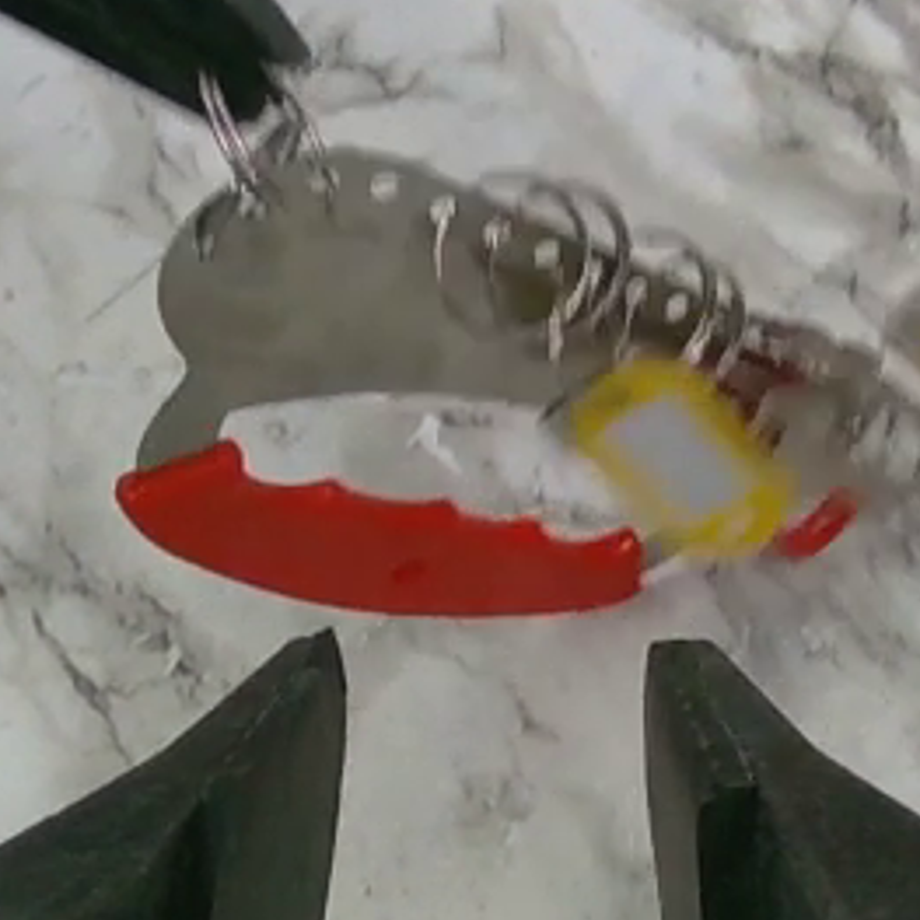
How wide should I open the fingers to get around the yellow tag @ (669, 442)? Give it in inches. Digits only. 0.9
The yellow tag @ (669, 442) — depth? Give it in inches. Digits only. 8.5
